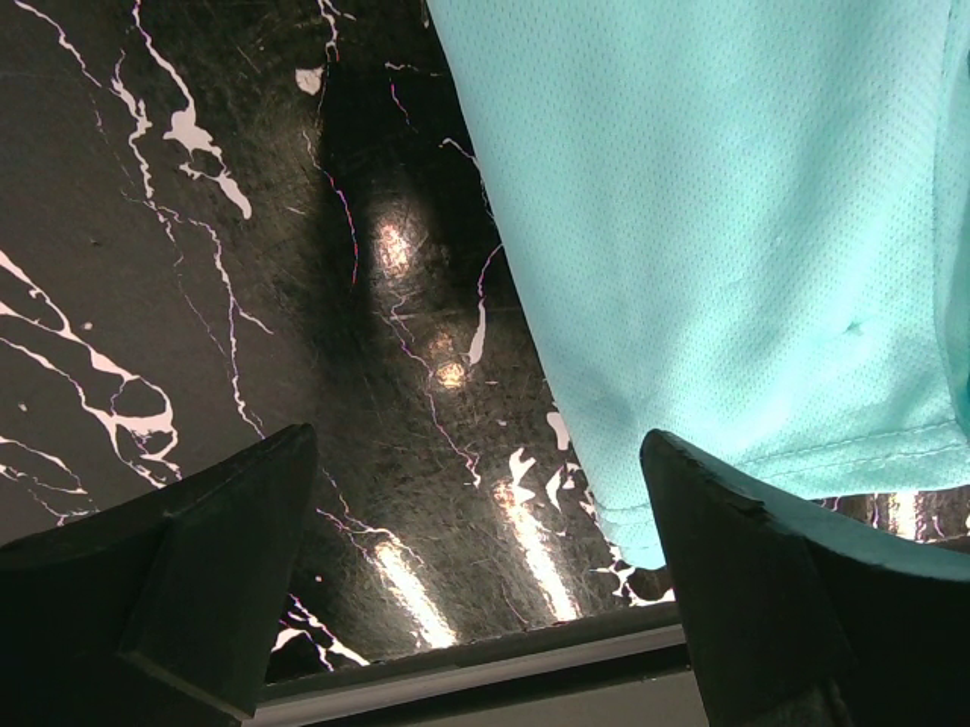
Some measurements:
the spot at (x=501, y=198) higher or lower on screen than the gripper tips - higher
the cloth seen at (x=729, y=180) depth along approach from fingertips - 3.3 centimetres
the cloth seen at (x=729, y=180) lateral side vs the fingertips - right
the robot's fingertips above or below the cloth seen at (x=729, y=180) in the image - below
